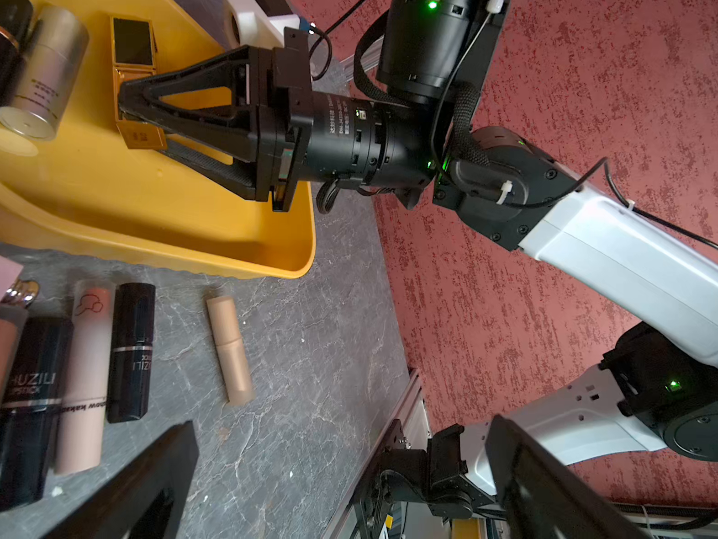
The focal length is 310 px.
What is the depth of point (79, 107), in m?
0.20
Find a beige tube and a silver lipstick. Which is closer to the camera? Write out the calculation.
Beige tube: pixel (229, 352), depth ~ 24.9 cm
Silver lipstick: pixel (44, 71), depth ~ 16.6 cm
Compare the depths: 16.6 < 24.9
Answer: silver lipstick
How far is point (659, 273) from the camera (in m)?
0.20
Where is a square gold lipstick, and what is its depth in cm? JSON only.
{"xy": [134, 48], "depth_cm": 19.2}
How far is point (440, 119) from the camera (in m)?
0.21
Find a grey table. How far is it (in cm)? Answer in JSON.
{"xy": [310, 370], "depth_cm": 37.1}
